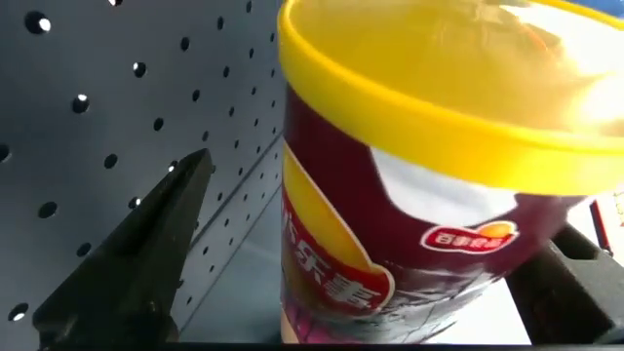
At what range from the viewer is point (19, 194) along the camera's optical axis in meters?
0.092

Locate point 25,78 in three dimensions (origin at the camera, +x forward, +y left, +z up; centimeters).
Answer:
(8.3, 7.3, 2.7)

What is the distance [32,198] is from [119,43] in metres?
0.055

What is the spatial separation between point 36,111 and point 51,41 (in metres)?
0.020

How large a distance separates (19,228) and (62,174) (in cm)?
1.9

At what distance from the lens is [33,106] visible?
3.43 inches

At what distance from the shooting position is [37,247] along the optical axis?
10.3 cm

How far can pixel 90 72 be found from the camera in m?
0.098

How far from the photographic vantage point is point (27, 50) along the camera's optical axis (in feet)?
0.266

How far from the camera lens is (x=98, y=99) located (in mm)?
104

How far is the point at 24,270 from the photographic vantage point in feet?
0.337

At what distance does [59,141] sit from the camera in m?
0.098

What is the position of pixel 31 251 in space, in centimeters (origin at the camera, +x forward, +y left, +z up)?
(10.2, 8.8, -2.2)

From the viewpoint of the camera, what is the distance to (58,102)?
3.65 inches

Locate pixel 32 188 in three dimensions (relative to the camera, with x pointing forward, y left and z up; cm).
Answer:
(9.5, 8.2, -0.2)
